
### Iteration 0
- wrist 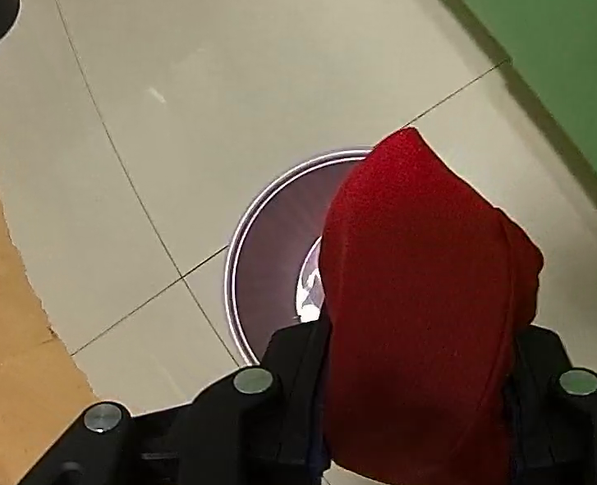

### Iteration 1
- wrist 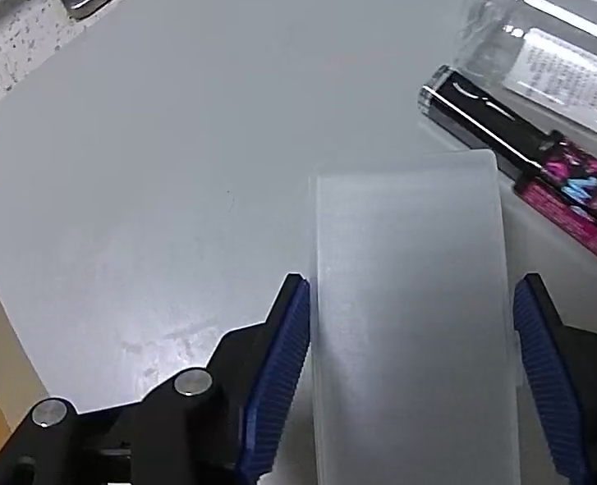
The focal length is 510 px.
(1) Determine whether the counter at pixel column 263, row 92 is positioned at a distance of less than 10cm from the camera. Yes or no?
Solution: No.
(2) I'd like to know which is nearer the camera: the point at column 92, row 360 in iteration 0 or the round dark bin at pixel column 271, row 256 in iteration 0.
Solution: The round dark bin at pixel column 271, row 256 in iteration 0.
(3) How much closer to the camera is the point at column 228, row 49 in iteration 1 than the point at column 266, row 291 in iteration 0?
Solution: 25.4cm.
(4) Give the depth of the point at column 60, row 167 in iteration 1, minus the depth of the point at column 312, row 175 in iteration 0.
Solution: -19.7cm.
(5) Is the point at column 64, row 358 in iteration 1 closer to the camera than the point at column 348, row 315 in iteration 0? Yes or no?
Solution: No.
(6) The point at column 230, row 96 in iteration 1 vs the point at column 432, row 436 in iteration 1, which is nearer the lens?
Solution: The point at column 432, row 436 in iteration 1.
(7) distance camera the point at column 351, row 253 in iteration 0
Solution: 8.2cm.
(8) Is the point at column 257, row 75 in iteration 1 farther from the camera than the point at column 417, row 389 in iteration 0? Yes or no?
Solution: Yes.
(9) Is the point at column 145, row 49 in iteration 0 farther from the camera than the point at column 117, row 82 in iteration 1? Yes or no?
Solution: Yes.
